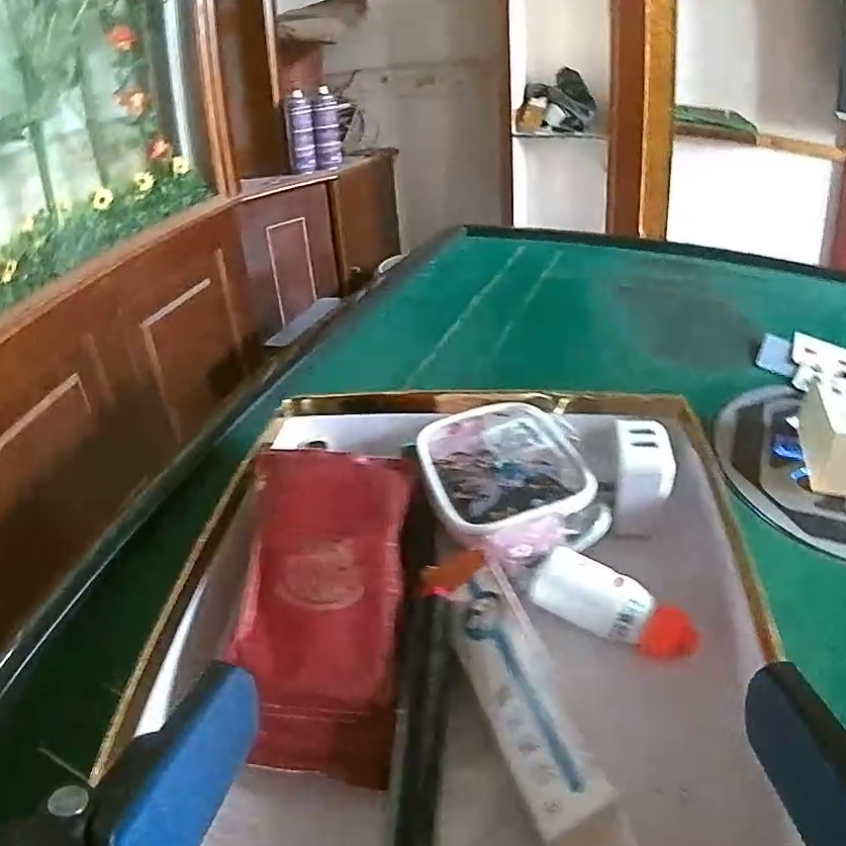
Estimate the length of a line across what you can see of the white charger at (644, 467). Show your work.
Actual span ≈ 5.6 cm
Opposite edges: (644, 419), (644, 536)
Span in the image = 536 - 419 = 117 px
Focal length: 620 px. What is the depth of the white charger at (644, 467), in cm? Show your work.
Depth = focal length * actual span / span in the image = 620 * 5.6 / 117 = 29.7 cm
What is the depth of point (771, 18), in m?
1.132
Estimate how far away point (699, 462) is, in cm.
30.1
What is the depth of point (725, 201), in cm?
147.2
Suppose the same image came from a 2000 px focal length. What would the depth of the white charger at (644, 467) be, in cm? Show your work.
Depth = focal length * actual span / span in the image = 2000 * 5.6 / 117 = 95.7 cm
